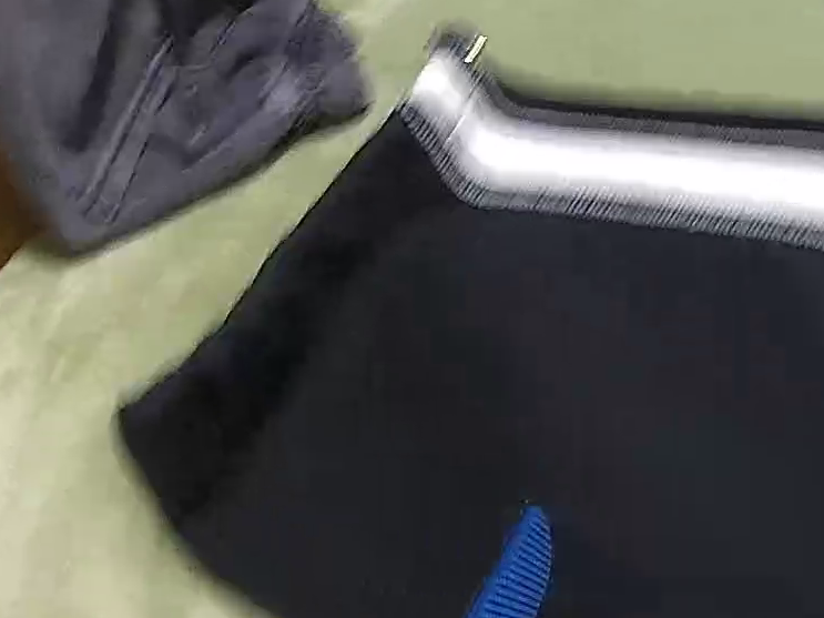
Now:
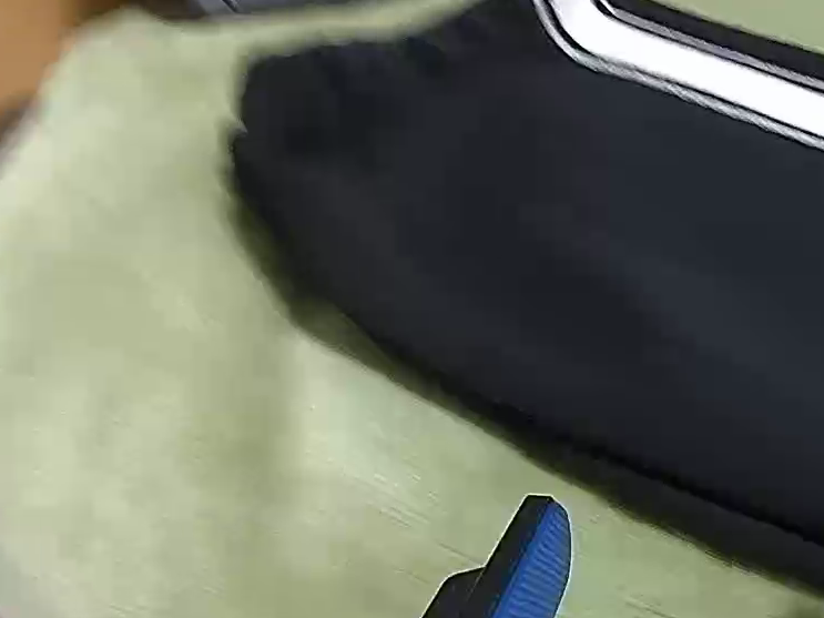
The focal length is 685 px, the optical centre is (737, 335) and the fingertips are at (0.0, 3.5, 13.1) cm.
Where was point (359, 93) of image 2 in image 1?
[252, 327]
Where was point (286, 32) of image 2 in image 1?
[172, 241]
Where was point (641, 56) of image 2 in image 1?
[544, 173]
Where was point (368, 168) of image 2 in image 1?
[278, 406]
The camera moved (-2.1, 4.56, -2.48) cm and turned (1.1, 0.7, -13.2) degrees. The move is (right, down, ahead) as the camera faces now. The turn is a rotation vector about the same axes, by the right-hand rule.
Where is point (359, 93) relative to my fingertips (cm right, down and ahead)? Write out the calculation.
In image 1: (252, 327)
Lens distortion: too large to triangulate
Depth ≈ 17.7 cm
Right of the camera ≈ -11.6 cm
Down from the camera ≈ -7.4 cm
Offset = (right, down, depth) - fingertips = (-11.6, -7.4, 17.7) - (0.0, 3.5, 13.1) = (-11.6, -10.9, 4.6) cm
Would closing now pinch that exact spot? no
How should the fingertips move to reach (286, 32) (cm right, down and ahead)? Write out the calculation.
In image 1: (172, 241)
Lens distortion: too large to triangulate
Depth ≈ 22.1 cm
Right of the camera ≈ -19.0 cm
Down from the camera ≈ -12.7 cm
Offset = (right, down, depth) - fingertips = (-19.0, -12.7, 22.1) - (0.0, 3.5, 13.1) = (-19.0, -16.2, 9.0) cm
Would closing now pinch that exact spot? no
